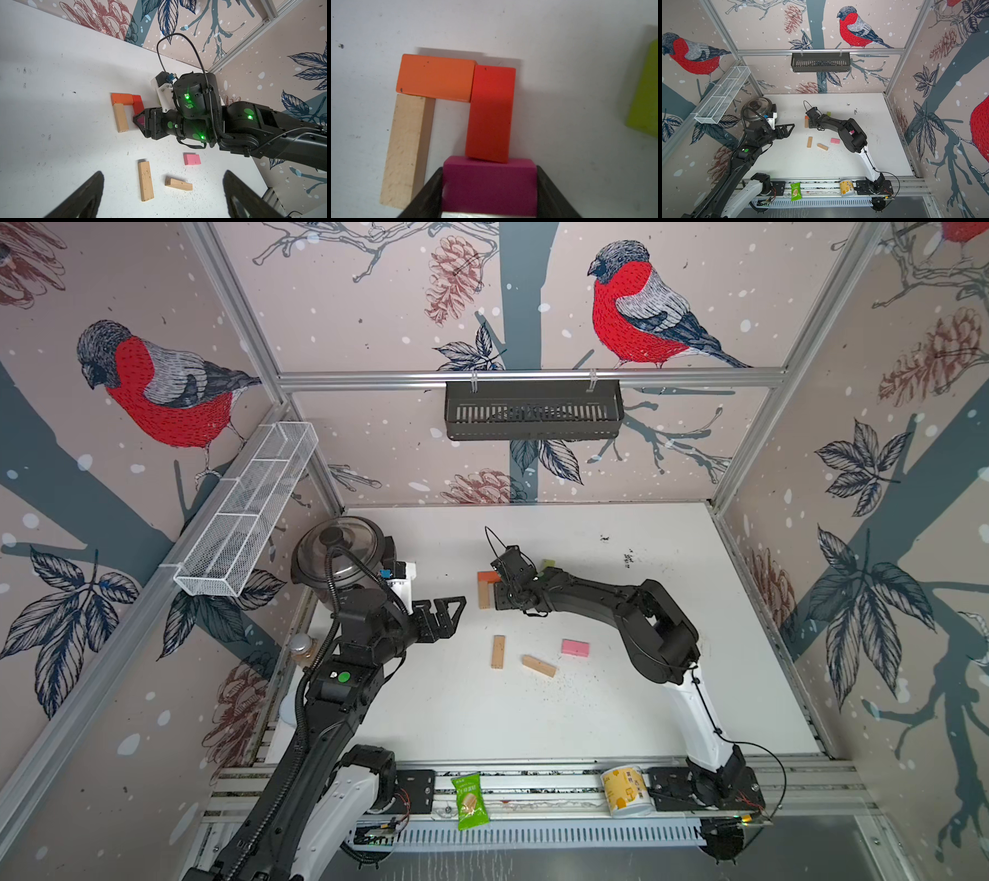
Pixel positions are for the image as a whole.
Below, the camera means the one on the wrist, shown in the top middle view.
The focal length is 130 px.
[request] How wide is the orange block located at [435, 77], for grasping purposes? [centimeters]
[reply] 2.9
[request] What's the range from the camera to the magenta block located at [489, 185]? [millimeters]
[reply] 81
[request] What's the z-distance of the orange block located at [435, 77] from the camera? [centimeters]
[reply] 10.0
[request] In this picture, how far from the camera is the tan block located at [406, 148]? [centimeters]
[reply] 9.9
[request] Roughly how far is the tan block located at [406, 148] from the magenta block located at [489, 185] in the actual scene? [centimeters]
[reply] 6.5
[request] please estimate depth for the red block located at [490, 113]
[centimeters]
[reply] 9.2
